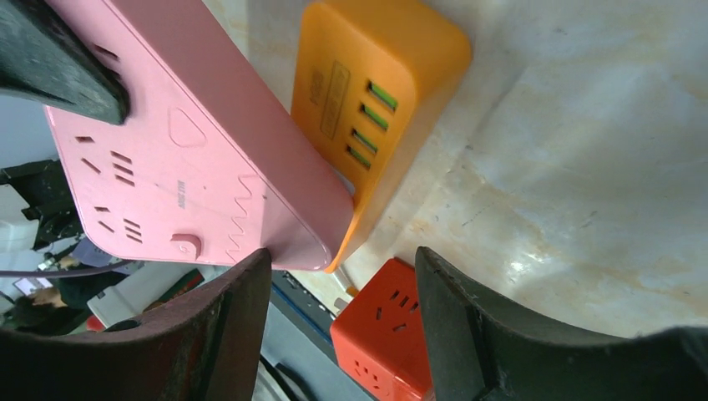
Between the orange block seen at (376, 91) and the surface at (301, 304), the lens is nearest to the orange block seen at (376, 91).
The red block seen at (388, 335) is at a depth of 19.1 cm.
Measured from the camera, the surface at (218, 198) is 13.3 cm away.
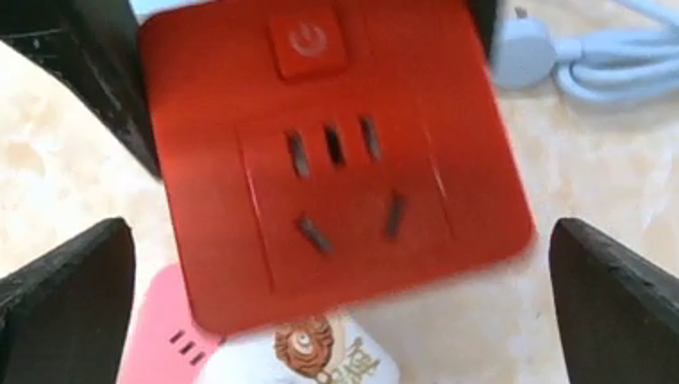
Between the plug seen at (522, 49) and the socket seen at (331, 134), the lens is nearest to the socket.
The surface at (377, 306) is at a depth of 37.7 cm.
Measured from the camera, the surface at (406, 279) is 12.9 cm away.
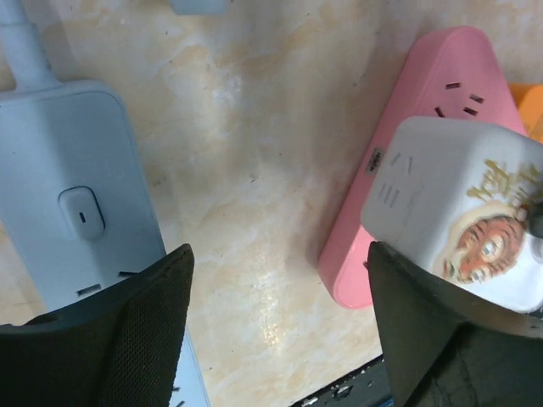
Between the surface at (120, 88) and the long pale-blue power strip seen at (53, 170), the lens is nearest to the long pale-blue power strip seen at (53, 170).
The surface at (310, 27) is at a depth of 16.0 cm.
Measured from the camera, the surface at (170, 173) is 15.9 cm away.
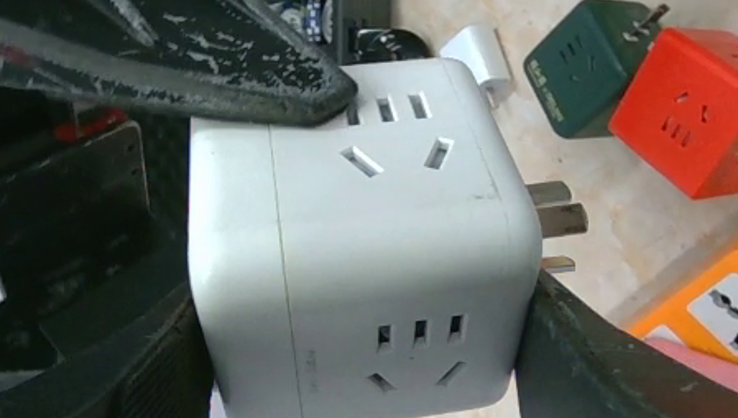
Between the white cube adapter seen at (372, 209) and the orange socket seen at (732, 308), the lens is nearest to the white cube adapter.
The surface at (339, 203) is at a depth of 11.5 cm.
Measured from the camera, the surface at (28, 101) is 19.1 cm away.
